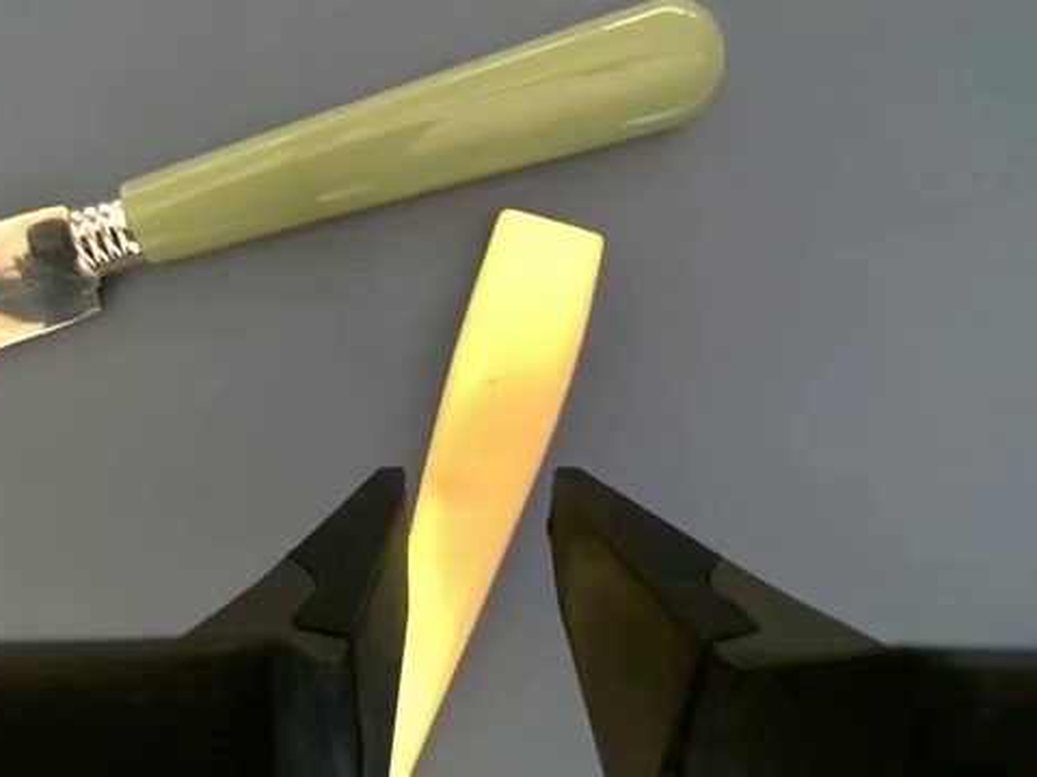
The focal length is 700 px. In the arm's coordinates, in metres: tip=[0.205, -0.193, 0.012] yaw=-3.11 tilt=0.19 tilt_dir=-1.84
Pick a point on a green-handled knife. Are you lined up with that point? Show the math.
Green-handled knife: pixel (374, 160)
Going straight down, the gripper lands at: (473, 481)
Error right in the image ≈ -0.016 m
Error up in the image ≈ 0.054 m
Image right, in the arm's axes = (cos(yaw), sin(yaw)) = (cos(-3.11), sin(-3.11)) = (-1.000, -0.032)
Image up, in the arm's axes = (-sin(yaw), cos(yaw)) = (0.032, -1.000)
Move = error right × image right + error up × image up = -0.016 × (-1.000, -0.032) + 0.054 × (0.032, -1.000) = (0.018, -0.053) m
New position = tip + move = (0.205, -0.193) + (0.018, -0.053) = (0.223, -0.246) m
Distance to move = √(0.018² + (-0.053)²) = 0.056 m
Lined up (within 0.02 m)? 0.056 ≥ 0.02, so no
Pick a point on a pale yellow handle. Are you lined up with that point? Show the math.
Pale yellow handle: pixel (497, 370)
Going straight down, the gripper lands at: (473, 481)
Error right in the image ≈ 0.004 m
Error up in the image ≈ 0.019 m
Image right, in the arm's axes = (cos(yaw), sin(yaw)) = (cos(-3.11), sin(-3.11)) = (-1.000, -0.032)
Image up, in the arm's axes = (-sin(yaw), cos(yaw)) = (0.032, -1.000)
Move = error right × image right + error up × image up = 0.004 × (-1.000, -0.032) + 0.019 × (0.032, -1.000) = (-0.003, -0.019) m
New position = tip + move = (0.205, -0.193) + (-0.003, -0.019) = (0.202, -0.212) m
Distance to move = √((-0.003)² + (-0.019)²) = 0.019 m
Lined up (within 0.02 m)? 0.019 < 0.02, so yes
